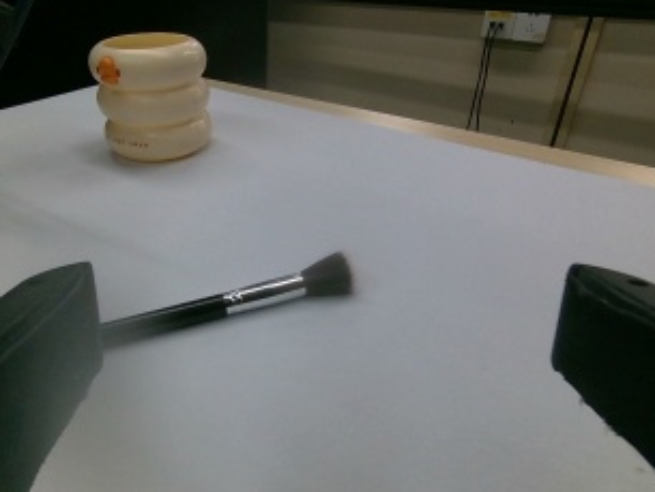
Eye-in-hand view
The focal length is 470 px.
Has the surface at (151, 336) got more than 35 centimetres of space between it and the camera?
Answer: No.
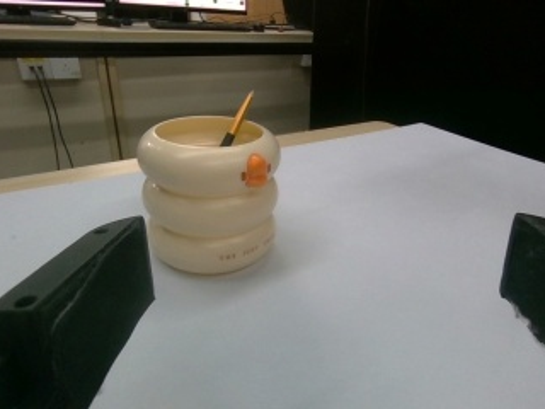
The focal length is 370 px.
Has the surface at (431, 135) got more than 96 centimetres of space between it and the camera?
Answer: No.
